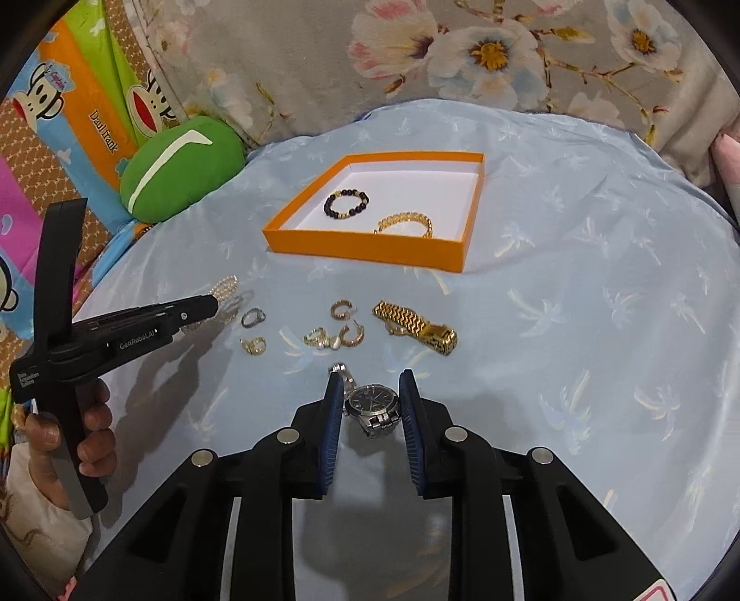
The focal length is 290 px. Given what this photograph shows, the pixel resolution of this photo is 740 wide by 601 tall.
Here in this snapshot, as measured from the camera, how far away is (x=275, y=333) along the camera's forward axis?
221 millimetres

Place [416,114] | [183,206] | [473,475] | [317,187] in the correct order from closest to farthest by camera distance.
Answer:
[473,475] → [317,187] → [416,114] → [183,206]

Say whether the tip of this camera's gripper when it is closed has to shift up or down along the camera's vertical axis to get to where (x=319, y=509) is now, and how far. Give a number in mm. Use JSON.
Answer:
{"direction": "down", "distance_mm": 72}

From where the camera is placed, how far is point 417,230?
274mm

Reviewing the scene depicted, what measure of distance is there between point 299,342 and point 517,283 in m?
0.174

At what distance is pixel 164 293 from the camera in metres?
0.308

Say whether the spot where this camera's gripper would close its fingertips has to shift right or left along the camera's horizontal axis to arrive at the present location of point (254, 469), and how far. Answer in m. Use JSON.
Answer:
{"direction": "left", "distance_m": 0.032}

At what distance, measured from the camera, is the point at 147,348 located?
0.414ft

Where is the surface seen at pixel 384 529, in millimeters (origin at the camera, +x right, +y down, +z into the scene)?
(7, 111, 115)

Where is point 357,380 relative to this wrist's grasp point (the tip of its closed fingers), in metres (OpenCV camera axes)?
(-0.010, 0.008, 0.050)

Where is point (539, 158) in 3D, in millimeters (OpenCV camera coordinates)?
(237, -217, 313)

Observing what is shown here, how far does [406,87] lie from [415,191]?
0.299 meters

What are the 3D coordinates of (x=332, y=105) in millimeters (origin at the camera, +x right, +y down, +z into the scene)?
(-83, -440, 493)

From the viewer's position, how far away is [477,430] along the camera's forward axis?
14.1cm

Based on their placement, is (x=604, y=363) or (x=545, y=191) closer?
(x=604, y=363)

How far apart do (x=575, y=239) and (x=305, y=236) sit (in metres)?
0.261

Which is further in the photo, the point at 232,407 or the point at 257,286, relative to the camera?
the point at 257,286

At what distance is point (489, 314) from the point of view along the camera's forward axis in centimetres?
19.1

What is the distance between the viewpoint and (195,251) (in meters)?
0.362

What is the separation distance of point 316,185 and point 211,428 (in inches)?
12.09

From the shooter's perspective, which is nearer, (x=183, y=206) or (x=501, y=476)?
(x=501, y=476)

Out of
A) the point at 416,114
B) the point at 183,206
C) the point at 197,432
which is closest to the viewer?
the point at 197,432

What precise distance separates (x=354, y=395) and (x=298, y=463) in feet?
0.203

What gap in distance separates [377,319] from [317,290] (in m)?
0.067

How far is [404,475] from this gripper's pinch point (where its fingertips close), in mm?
53

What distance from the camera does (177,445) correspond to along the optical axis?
165 mm

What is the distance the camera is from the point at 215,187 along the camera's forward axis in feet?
1.818
